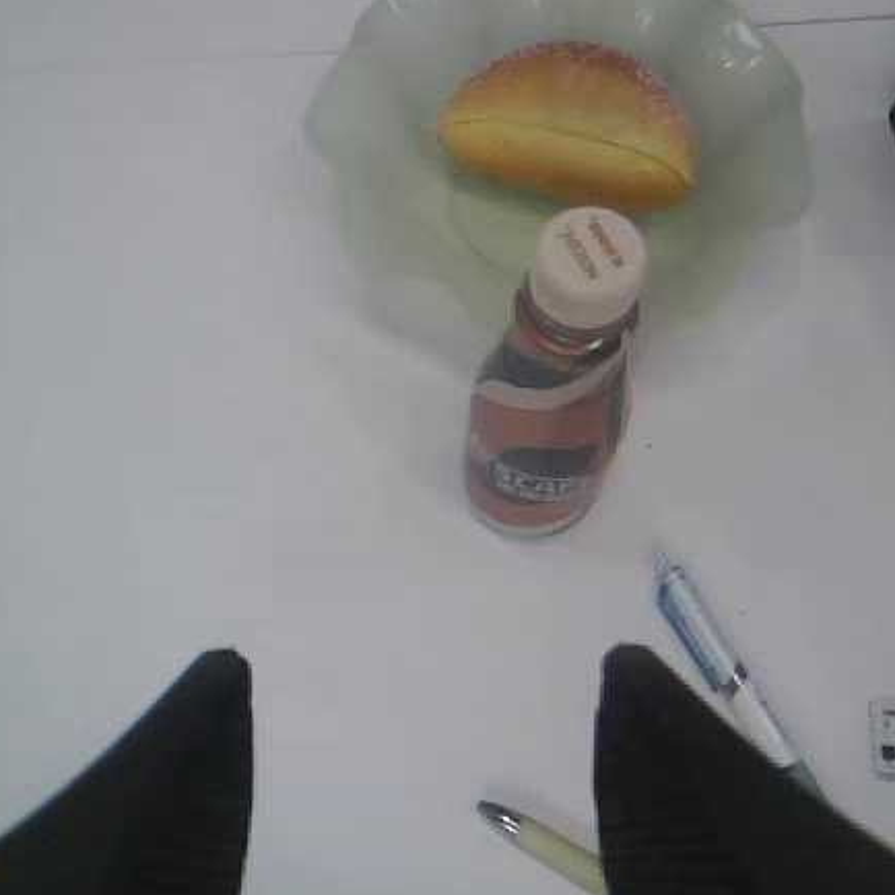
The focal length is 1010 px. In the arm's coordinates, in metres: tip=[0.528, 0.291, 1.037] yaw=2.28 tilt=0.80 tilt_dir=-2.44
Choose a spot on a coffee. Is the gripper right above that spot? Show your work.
Coffee: at (553, 386)
Spot straight below the gripper: (404, 858)
Offset right in the image: about 0.044 m
Offset up in the image: about 0.128 m
Image right, in the arm's axes = (cos(yaw), sin(yaw)) = (cos(2.28), sin(2.28)) = (-0.651, 0.759)
Image up, in the arm's axes = (-sin(yaw), cos(yaw)) = (-0.759, -0.651)
Move = offset right * image right + offset up * image up = 0.044 * (-0.651, 0.759) + 0.128 * (-0.759, -0.651) = (-0.126, -0.050) m
Target = tip + move = (0.528, 0.291) + (-0.126, -0.050) = (0.402, 0.241) m
Distance to move = sqrt((-0.126)^2 + (-0.050)^2) = 0.136 m
Lined up (within 0.02 m)? 0.136 >= 0.02, so no
